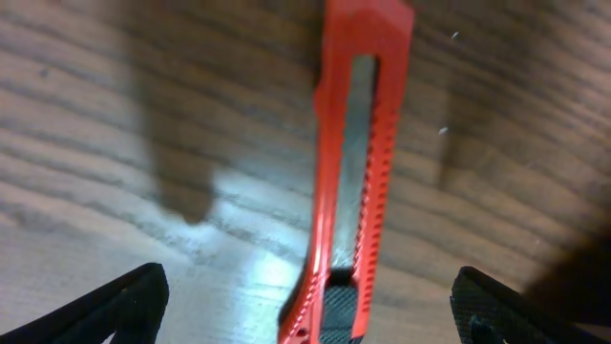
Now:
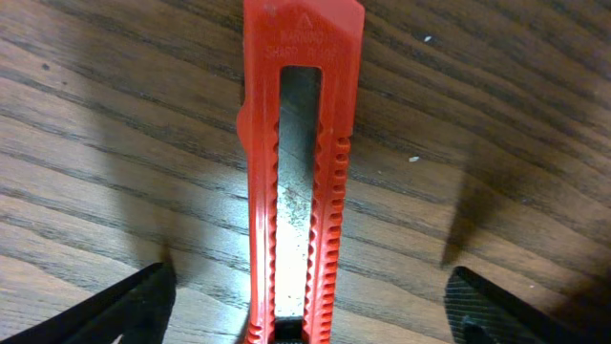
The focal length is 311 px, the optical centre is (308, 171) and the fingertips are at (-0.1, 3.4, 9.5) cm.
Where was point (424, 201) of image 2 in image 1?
[450, 166]
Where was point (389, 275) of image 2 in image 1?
[420, 233]
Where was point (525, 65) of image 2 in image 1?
[529, 56]
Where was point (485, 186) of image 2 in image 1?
[498, 153]
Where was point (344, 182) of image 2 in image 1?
[392, 145]
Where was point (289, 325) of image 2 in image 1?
[340, 274]
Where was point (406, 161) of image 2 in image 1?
[436, 132]
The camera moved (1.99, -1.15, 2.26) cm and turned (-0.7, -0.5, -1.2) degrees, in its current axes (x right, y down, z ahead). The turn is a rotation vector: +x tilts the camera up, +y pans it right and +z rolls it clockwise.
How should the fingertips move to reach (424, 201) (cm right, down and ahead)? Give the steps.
Match in image 1: (450, 166)
Lens distortion: small
With the camera's turn undone = (450, 166) rotated by (0.7, 0.5, 1.2) degrees = (453, 165)
Disparity in y = 165 - 201 = -36 px
Pixels from centre = 165 - 171 = -6 px
Depth = (focal length * move down - pixels from centre * move ahead) / disparity = (311 * (-1.15) - (-6) * 2.26) / (-36) = (-357.65 - (-13.56)) / (-36) = -344.09 / (-36) = 9.6 cm
Right of the camera = (x - centre x) * depth / focal length = (424 - 308) * 9.6 / 311 = 3.6 cm
Down from the camera = (y - centre y) * depth / focal length = (201 - 171) * 9.6 / 311 = 0.9 cm
Offset = (right, down, depth) - fingertips = (3.6, 0.9, 9.6) - (-0.1, 3.4, 9.5) = (3.7, -2.5, 0.1) cm
Is that point where the fingertips would close? no
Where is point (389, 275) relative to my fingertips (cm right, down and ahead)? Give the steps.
Match in image 1: (420, 233)
Lens distortion: small
With the camera's turn undone = (420, 233) rotated by (0.7, 0.5, 1.2) degrees = (422, 232)
Disparity in y = 232 - 275 = -43 px
Pixels from centre = 232 - 171 = 61 px
Depth = (focal length * move down - pixels from centre * move ahead) / disparity = (311 * (-1.15) - 61 * 2.26) / (-43) = (-357.65 - 137.86) / (-43) = -495.51 / (-43) = 11.5 cm
Right of the camera = (x - centre x) * depth / focal length = (389 - 308) * 11.5 / 311 = 3.0 cm
Down from the camera = (y - centre y) * depth / focal length = (275 - 171) * 11.5 / 311 = 3.8 cm
Offset = (right, down, depth) - fingertips = (3.0, 3.8, 11.5) - (-0.1, 3.4, 9.5) = (3.1, 0.4, 2.0) cm
Is that point where the fingertips would close? no
